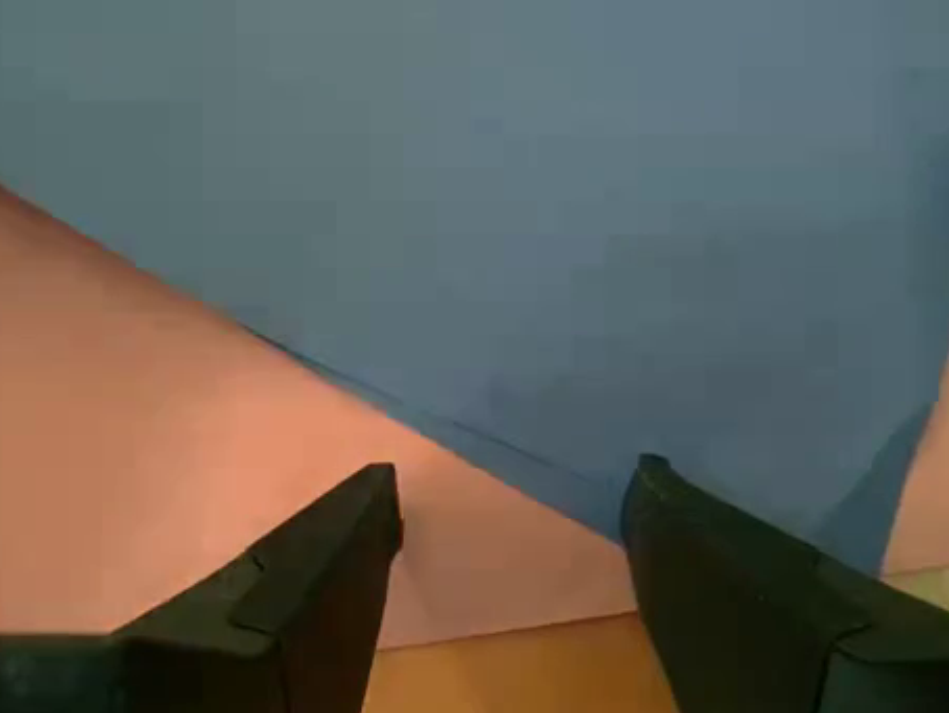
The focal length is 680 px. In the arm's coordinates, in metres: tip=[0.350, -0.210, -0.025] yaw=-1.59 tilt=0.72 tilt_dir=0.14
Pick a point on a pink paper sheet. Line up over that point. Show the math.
Pink paper sheet: pixel (49, 440)
Going straight down, the gripper lands at: (506, 508)
Error right in the picture ~ -0.082 m
Error up in the picture ~ 0.013 m
Picture right, in the arm's axes = (cos(yaw), sin(yaw)) = (cos(-1.59), sin(-1.59)) = (-0.019, -1.000)
Picture up, in the arm's axes = (-sin(yaw), cos(yaw)) = (1.000, -0.019)
Move = error right * picture right + error up * picture up = -0.082 * (-0.019, -1.000) + 0.013 * (1.000, -0.019) = (0.015, 0.082) m
New position = tip + move = (0.350, -0.210) + (0.015, 0.082) = (0.365, -0.128) m
Distance to move = sqrt(0.015**2 + 0.082**2) = 0.083 m
Lined up already (within 0.02 m)? 0.083 >= 0.02, so no
